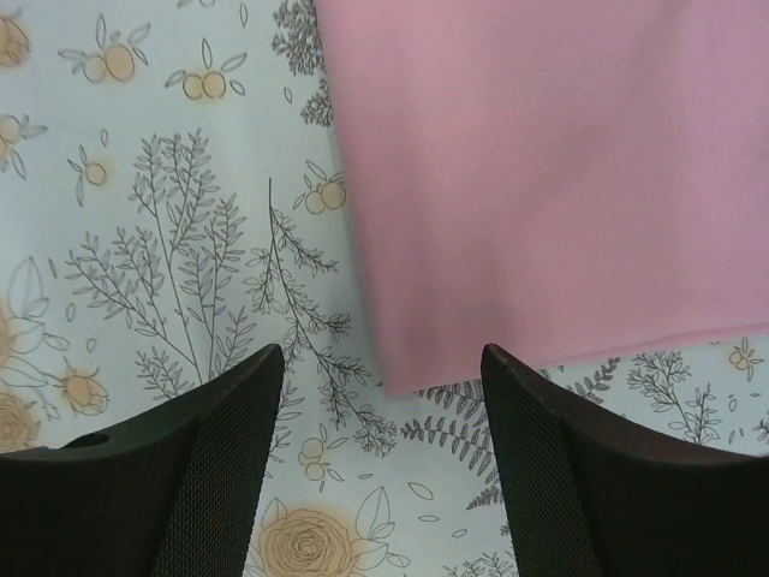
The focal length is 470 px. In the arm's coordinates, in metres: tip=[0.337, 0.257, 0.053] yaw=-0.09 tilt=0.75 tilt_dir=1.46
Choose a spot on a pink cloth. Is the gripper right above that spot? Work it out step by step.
Pink cloth: at (556, 159)
Going straight down, the gripper lands at: (380, 328)
Offset right in the image ≈ 0.067 m
Offset up in the image ≈ 0.065 m
Image right, in the arm's axes = (cos(yaw), sin(yaw)) = (cos(-0.09), sin(-0.09)) = (0.996, -0.090)
Image up, in the arm's axes = (-sin(yaw), cos(yaw)) = (0.090, 0.996)
Move = offset right × image right + offset up × image up = 0.067 × (0.996, -0.090) + 0.065 × (0.090, 0.996) = (0.073, 0.059) m
Target = tip + move = (0.337, 0.257) + (0.073, 0.059) = (0.410, 0.316) m
Length of the move = √(0.073² + 0.059²) = 0.094 m
Lined up (within 0.02 m)? 0.094 ≥ 0.02, so no
